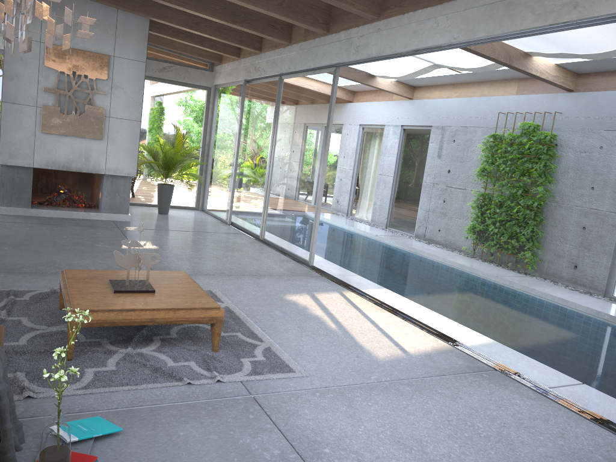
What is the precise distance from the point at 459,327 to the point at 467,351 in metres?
0.76

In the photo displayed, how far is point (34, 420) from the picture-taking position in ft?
9.05

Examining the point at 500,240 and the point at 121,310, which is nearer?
the point at 121,310

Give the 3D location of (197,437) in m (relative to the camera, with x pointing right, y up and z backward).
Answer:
(-0.58, -1.08, -2.80)

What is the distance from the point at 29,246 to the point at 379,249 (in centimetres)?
602

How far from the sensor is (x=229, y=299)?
5.37 metres

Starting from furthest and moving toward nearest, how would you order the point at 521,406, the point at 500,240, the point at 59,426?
the point at 500,240
the point at 521,406
the point at 59,426

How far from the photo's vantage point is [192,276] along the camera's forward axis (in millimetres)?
6073

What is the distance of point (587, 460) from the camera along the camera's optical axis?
3.10m

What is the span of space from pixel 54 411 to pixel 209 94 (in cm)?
953

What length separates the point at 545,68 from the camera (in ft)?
27.2

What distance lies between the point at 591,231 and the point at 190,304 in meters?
6.80

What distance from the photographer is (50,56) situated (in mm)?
8169

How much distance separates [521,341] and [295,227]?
3.64 m

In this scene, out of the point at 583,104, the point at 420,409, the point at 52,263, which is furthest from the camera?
the point at 583,104

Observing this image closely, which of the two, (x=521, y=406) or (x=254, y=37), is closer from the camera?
(x=521, y=406)

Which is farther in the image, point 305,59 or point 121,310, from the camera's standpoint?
point 305,59

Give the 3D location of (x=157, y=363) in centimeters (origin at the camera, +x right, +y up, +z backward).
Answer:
(-102, -90, -362)

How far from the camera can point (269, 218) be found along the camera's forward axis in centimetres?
883

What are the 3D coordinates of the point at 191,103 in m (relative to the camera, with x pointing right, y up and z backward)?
(-2.49, 2.72, -11.42)

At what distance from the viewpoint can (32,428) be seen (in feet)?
8.79

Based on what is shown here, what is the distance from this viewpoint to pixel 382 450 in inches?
115

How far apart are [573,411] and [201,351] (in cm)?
269
